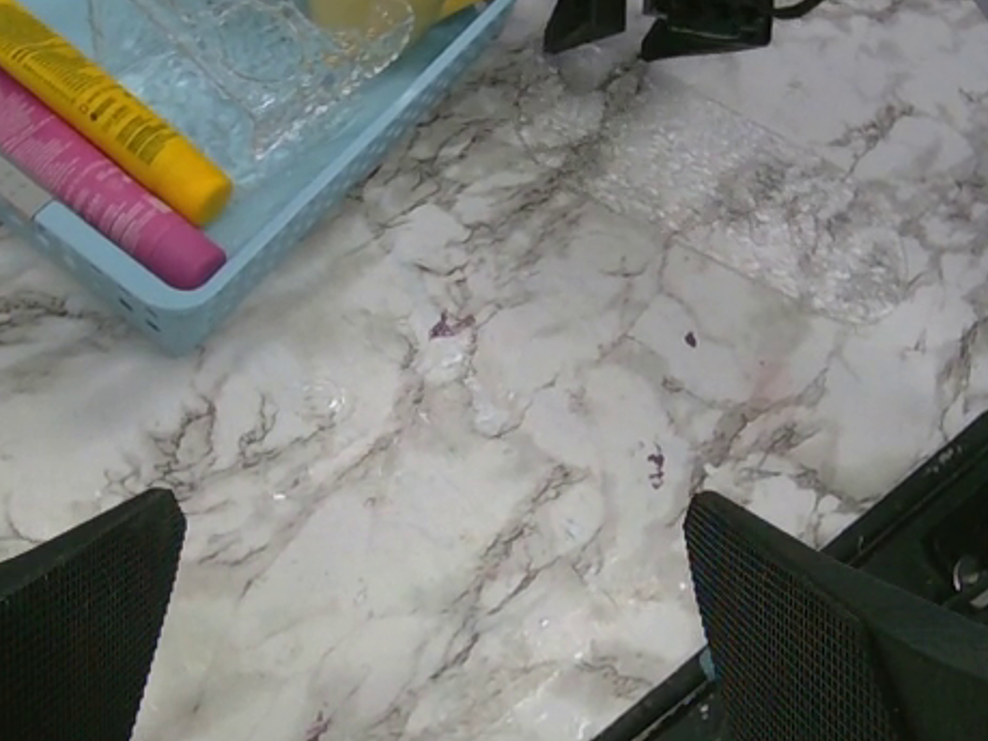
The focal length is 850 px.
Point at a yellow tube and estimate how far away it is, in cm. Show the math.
Location: (16, 39)
Opposite edges: (63, 117), (102, 70)
Span in pixels = √((102 - 63)² + (117 - 70)²) = 61 px
Physical span ≈ 2.9 cm
Distance = focal length · physical span / span in pixels = 850 · 2.9 / 61 = 40.4 cm
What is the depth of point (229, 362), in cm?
39.3
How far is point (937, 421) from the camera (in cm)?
53.8
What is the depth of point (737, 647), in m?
0.121
